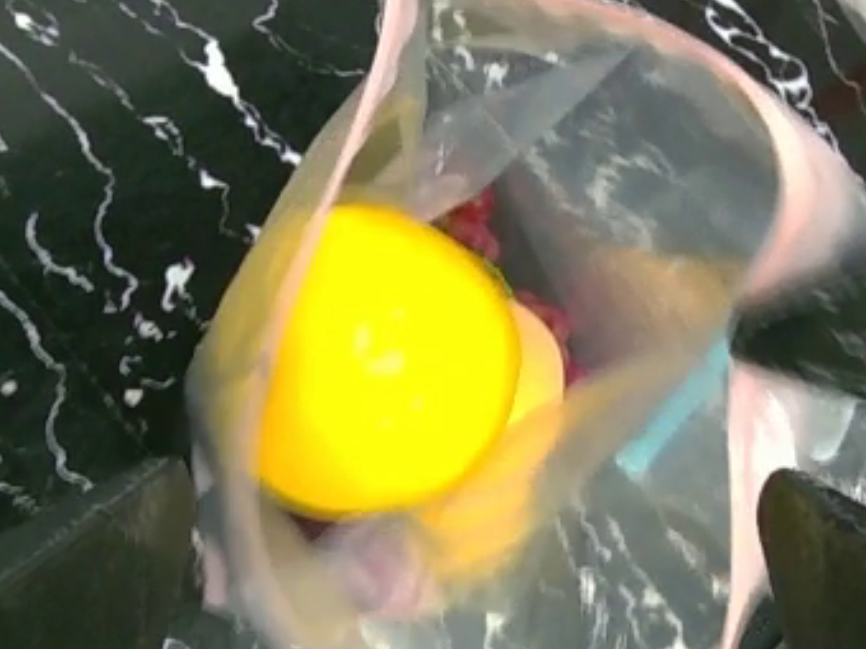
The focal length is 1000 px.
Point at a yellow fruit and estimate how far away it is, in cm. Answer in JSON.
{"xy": [396, 360], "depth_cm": 23.2}
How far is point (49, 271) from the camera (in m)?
0.42
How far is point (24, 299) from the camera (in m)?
0.41
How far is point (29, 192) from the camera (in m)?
0.42
